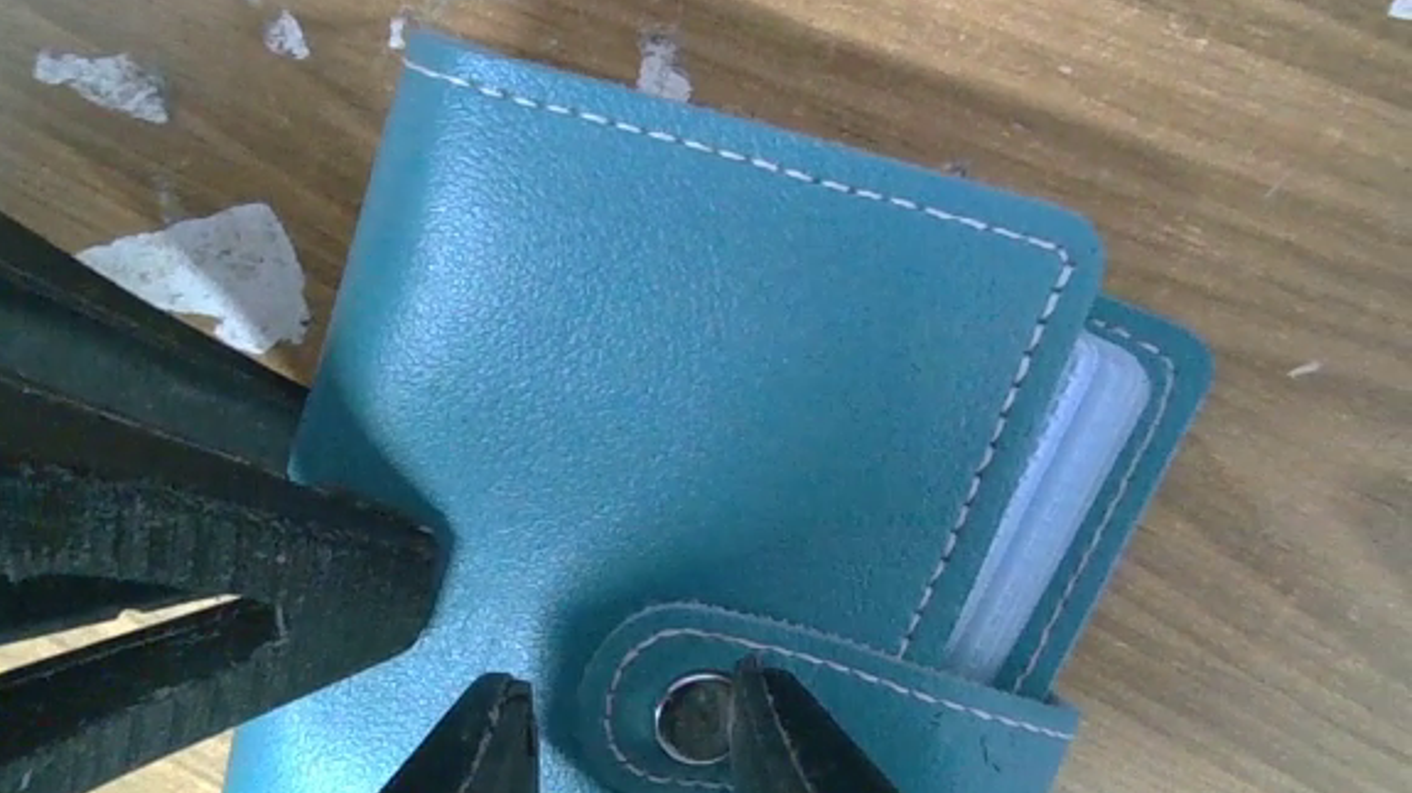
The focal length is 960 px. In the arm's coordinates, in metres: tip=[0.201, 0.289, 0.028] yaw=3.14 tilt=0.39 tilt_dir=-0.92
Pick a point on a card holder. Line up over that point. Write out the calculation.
Card holder: pixel (715, 386)
Where the gripper would land: (634, 727)
Offset right in the image: about 0.008 m
Offset up in the image: about 0.034 m
Image right, in the arm's axes = (cos(yaw), sin(yaw)) = (cos(3.14), sin(3.14)) = (-1.000, 0.002)
Image up, in the arm's axes = (-sin(yaw), cos(yaw)) = (-0.002, -1.000)
Move = offset right * image right + offset up * image up = 0.008 * (-1.000, 0.002) + 0.034 * (-0.002, -1.000) = (-0.008, -0.034) m
Goal = tip + move = (0.201, 0.289) + (-0.008, -0.034) = (0.193, 0.255) m
Distance to move = sqrt((-0.008)^2 + (-0.034)^2) = 0.035 m
Lined up already (within 0.02 m)? 0.035 >= 0.02, so no
